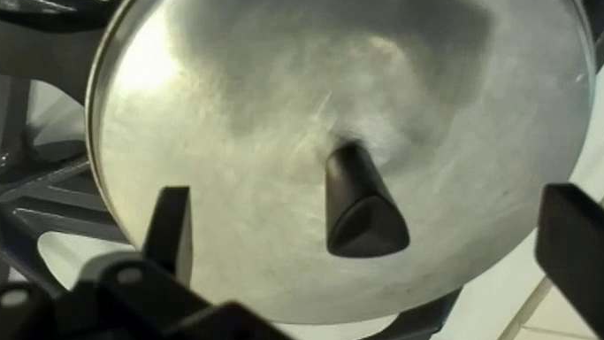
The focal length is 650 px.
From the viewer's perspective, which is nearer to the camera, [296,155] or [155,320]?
[155,320]

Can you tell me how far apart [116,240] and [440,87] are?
0.683ft

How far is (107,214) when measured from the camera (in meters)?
0.322

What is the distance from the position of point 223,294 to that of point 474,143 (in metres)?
0.100

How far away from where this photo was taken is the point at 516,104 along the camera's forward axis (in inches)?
7.65

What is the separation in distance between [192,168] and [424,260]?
9.0cm

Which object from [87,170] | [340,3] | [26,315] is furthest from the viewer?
[87,170]

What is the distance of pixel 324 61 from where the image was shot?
0.589 ft

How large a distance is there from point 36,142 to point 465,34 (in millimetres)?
201

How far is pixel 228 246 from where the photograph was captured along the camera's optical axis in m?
0.217

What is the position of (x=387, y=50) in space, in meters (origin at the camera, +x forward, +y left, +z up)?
(0.180, -0.023, 0.033)

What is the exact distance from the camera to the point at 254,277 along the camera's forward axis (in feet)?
0.745

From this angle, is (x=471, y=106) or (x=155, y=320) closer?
(x=155, y=320)

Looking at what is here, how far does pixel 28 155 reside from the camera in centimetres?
28.7

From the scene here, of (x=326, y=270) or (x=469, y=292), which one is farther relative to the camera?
(x=469, y=292)

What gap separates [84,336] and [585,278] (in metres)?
0.104

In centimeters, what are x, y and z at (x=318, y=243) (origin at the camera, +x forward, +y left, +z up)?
(21.9, -0.5, -2.4)

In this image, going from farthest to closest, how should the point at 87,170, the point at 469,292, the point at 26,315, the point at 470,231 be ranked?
the point at 469,292, the point at 87,170, the point at 470,231, the point at 26,315

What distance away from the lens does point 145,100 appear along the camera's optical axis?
184 millimetres

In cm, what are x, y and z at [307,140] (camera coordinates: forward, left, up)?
(19.3, -0.1, 0.9)

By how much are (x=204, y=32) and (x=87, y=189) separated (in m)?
0.160

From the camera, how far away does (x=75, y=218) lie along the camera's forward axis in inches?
12.40

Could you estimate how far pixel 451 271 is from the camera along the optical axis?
0.797 feet
